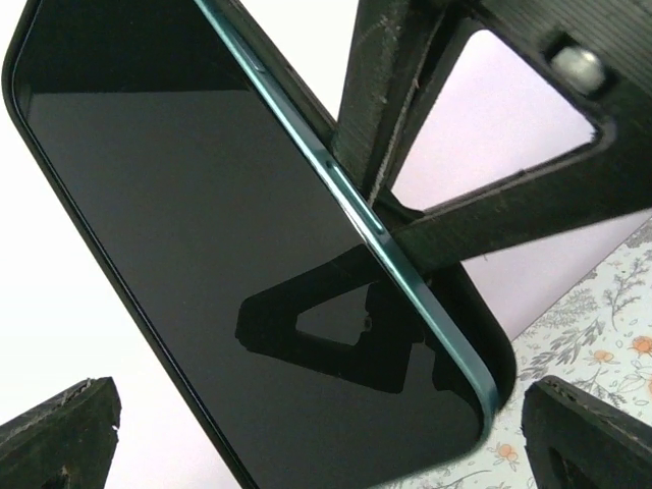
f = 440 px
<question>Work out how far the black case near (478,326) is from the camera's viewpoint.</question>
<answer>approximately 8.6 cm</answer>
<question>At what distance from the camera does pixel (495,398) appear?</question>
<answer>approximately 8.3 cm</answer>
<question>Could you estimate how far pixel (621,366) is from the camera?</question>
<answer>approximately 43.1 cm</answer>
